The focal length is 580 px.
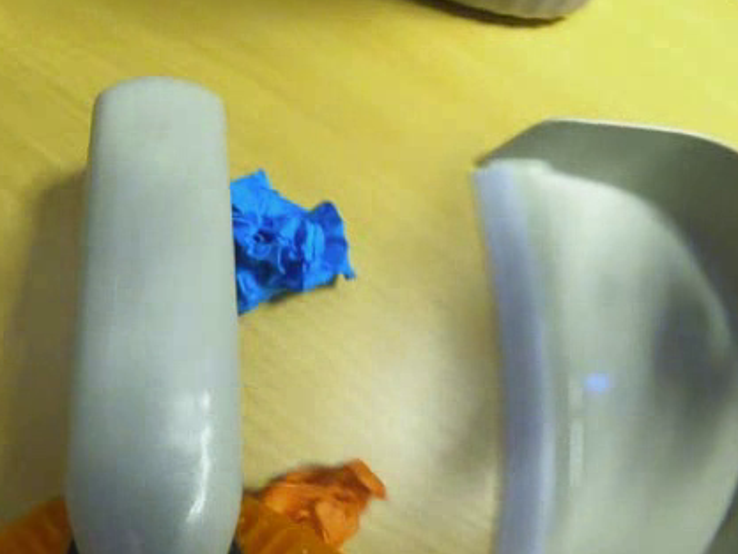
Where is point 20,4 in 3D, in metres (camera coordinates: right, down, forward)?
(-0.139, -0.136, 0.182)

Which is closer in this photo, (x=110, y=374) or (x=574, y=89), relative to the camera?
(x=110, y=374)

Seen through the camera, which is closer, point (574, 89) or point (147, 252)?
point (147, 252)

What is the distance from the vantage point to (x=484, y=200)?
0.689 feet

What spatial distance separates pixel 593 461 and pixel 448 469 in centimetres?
6.0

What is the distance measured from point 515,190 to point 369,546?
14.8cm

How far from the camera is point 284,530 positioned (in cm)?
12.1

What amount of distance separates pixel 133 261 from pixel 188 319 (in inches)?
0.75

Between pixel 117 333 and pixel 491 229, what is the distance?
0.143 meters

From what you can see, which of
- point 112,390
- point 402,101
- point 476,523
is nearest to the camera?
point 112,390

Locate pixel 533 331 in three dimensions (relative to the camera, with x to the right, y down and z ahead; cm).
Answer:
(5.9, 2.2, 19.4)

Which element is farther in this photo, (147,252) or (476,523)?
(476,523)

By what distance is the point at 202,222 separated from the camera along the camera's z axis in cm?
12.5

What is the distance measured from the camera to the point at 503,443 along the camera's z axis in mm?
180

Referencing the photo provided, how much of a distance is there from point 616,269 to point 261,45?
17.5 centimetres

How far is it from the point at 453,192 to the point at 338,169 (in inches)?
1.81

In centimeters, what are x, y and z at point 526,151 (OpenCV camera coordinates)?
(6.5, -5.2, 21.4)

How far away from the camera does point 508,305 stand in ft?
0.645

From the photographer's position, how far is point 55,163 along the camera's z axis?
6.38 inches

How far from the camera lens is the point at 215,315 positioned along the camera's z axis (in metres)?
0.119

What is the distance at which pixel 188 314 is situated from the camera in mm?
114

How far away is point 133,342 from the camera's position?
0.106 meters

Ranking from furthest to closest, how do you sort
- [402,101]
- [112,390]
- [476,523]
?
[402,101]
[476,523]
[112,390]
